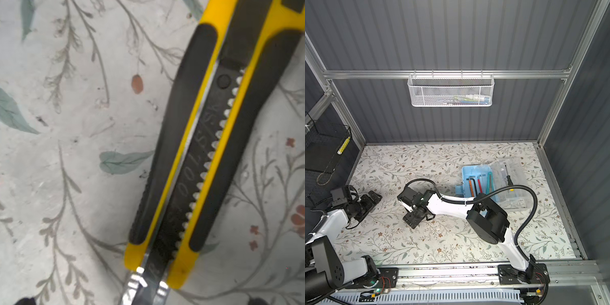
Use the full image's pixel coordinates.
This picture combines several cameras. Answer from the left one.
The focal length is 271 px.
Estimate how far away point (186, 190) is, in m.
0.110
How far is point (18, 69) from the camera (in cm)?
13.0
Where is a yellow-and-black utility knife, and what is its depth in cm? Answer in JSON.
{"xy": [223, 112], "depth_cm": 10.7}
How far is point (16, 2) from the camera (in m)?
0.128
